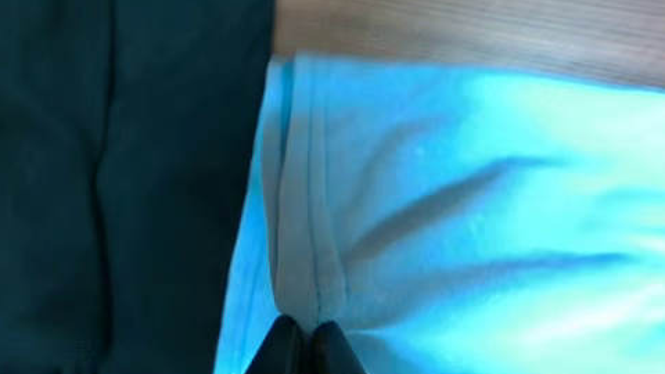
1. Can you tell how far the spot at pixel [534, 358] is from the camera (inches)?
9.3 in
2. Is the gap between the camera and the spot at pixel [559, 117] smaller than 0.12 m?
no
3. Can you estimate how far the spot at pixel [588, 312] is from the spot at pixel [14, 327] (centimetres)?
30.1 cm
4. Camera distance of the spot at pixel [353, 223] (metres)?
0.222 m
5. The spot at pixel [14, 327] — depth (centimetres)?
23.7 cm
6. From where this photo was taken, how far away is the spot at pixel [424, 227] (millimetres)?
224 mm
